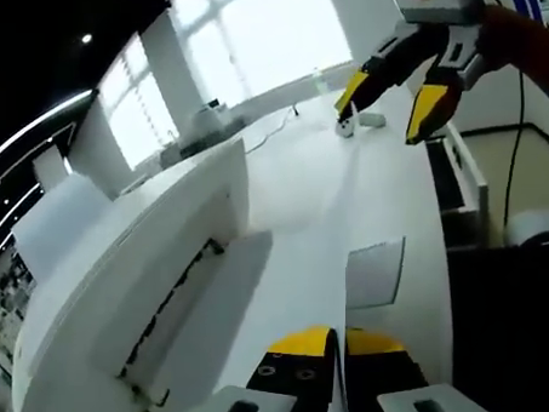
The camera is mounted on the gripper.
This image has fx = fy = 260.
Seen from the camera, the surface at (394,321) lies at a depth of 0.18 m.
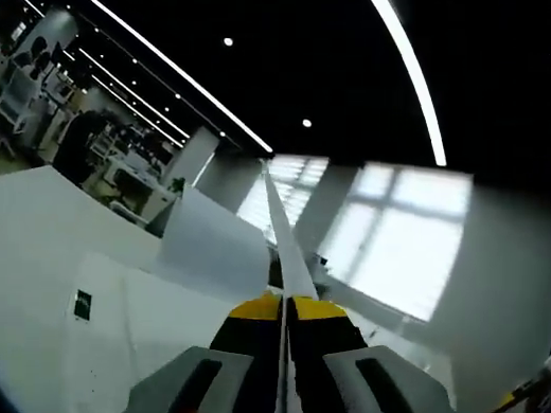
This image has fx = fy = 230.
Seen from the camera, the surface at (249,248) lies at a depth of 0.41 m.
